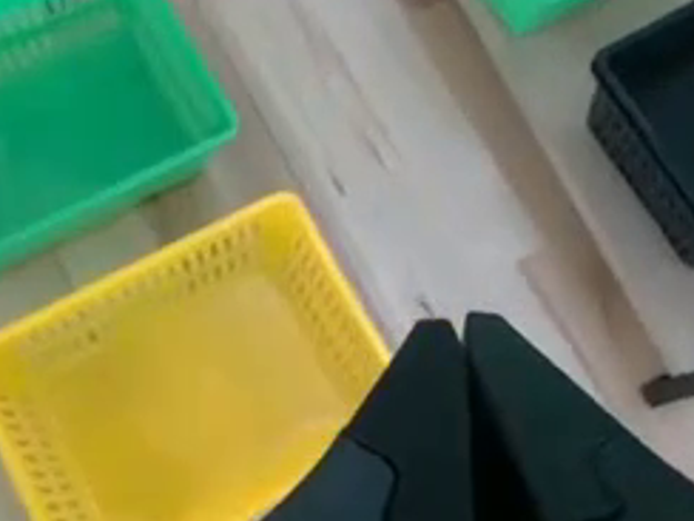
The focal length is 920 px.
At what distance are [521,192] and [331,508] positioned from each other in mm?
431

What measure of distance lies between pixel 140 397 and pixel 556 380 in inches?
14.26

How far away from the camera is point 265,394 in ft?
1.42

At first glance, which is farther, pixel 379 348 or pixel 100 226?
pixel 100 226

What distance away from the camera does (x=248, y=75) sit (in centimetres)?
47.9

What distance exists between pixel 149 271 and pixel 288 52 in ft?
0.52

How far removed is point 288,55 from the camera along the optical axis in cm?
48.4

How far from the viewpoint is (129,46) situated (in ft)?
1.54

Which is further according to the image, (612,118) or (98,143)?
(98,143)

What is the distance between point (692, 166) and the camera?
44.2 centimetres

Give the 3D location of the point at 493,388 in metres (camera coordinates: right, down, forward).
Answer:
(0.013, 0.011, 0.083)

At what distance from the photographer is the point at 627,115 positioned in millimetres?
390

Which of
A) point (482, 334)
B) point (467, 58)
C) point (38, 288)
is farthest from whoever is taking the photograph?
point (467, 58)

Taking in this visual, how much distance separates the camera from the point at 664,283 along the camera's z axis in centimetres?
44.1

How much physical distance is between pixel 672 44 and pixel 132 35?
0.886ft

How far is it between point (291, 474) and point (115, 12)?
245 mm

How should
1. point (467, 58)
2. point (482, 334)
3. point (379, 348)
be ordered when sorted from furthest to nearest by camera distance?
point (467, 58) > point (379, 348) > point (482, 334)

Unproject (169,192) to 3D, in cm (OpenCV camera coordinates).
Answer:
(-8.9, -3.5, 45.6)

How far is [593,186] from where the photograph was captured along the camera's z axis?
444mm

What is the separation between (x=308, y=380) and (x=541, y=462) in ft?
1.22

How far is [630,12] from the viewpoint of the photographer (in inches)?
18.37

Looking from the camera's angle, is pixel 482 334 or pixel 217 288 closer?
pixel 482 334

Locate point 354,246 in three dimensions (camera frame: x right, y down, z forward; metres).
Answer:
(0.004, -0.008, 0.460)
